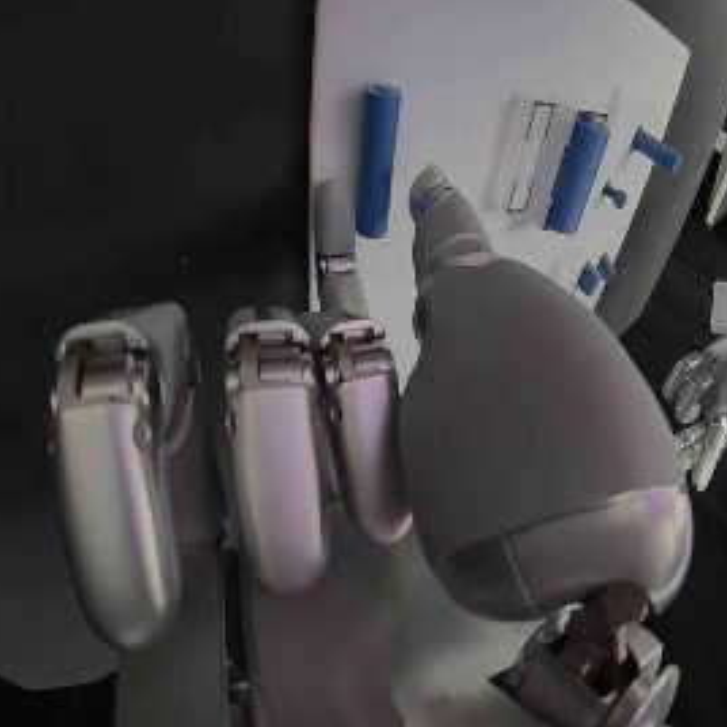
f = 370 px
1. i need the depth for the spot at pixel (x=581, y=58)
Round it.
16 cm
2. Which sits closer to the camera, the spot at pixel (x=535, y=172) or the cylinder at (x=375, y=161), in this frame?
the cylinder at (x=375, y=161)
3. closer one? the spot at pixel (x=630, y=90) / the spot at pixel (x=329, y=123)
the spot at pixel (x=329, y=123)
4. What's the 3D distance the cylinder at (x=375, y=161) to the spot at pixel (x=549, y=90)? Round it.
12 cm
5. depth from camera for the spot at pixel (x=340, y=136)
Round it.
13 cm
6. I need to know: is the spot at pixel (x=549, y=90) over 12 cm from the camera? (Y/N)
Y
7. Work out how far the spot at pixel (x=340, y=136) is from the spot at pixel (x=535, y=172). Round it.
12 cm
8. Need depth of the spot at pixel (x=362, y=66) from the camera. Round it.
11 cm
